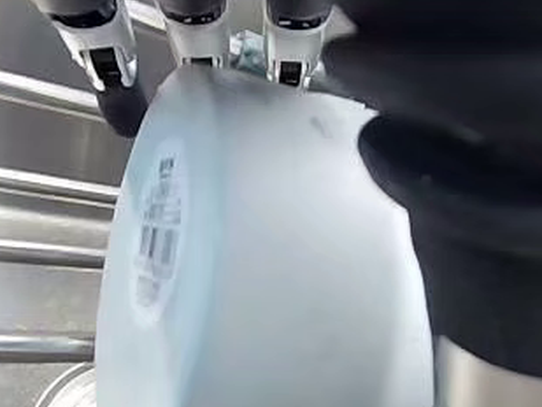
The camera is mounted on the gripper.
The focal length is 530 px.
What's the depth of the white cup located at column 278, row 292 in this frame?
87 mm
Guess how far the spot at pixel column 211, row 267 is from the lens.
88 mm
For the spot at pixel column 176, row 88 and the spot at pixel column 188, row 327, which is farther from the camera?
The spot at pixel column 176, row 88
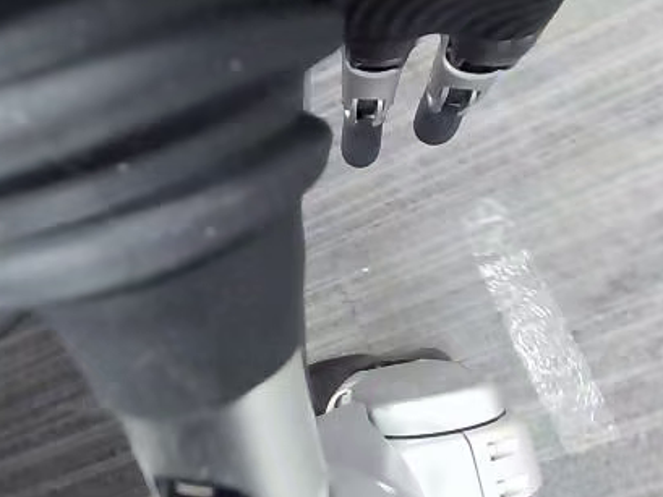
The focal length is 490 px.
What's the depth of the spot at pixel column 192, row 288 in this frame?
56 mm
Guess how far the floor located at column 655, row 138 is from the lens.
595 mm
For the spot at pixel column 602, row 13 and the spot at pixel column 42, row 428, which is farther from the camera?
The spot at pixel column 42, row 428
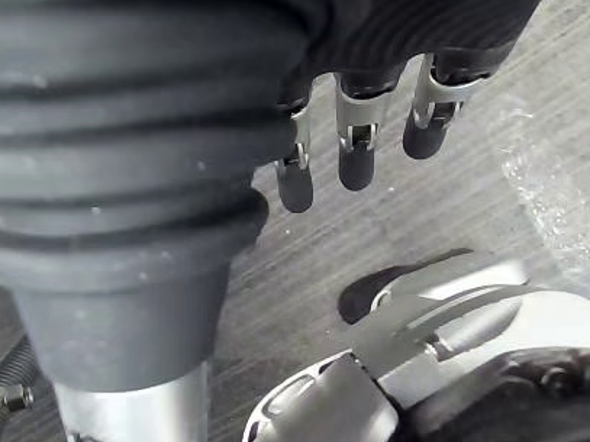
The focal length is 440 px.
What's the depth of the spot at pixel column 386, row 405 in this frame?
69 mm
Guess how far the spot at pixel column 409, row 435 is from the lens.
64 mm
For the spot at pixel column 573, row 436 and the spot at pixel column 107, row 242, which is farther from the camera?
The spot at pixel column 573, row 436
